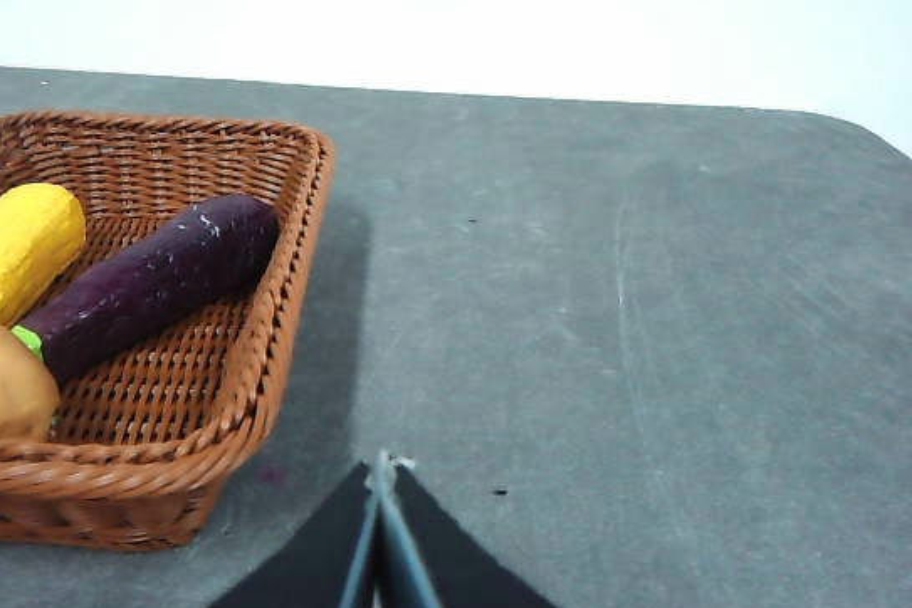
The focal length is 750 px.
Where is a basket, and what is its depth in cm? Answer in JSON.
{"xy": [163, 419], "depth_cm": 30.3}
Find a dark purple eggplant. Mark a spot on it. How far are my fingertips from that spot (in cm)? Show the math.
Where the fingertips would meet: at (387, 477), depth ≈ 13.4 cm
Dark purple eggplant: at (209, 254), depth ≈ 34.9 cm
Ahead = object depth - fingertip depth = 34.9 - 13.4 = 21.5 cm
Right of the fingertips ≈ -8.2 cm
Down from the fingertips ≈ -6.2 cm
Distance = sqrt(ahead^2 + right^2 + down^2) = sqrt(21.5^2 + (-8.2)^2 + (-6.2)^2) = 23.8 cm
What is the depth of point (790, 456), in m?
0.320
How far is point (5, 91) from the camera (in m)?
0.661
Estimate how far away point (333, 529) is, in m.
0.100
